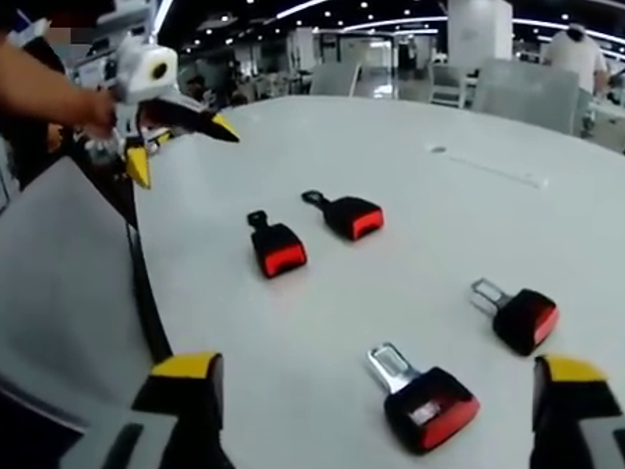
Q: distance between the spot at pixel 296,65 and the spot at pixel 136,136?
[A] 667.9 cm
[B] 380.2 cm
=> [A] 667.9 cm
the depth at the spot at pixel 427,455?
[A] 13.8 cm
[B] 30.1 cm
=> [A] 13.8 cm
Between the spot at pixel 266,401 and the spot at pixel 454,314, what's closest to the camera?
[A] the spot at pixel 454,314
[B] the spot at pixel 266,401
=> [B] the spot at pixel 266,401
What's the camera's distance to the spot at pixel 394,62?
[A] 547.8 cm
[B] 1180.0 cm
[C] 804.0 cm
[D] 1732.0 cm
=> [A] 547.8 cm
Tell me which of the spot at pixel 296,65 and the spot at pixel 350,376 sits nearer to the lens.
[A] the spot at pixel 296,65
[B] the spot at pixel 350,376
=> [B] the spot at pixel 350,376
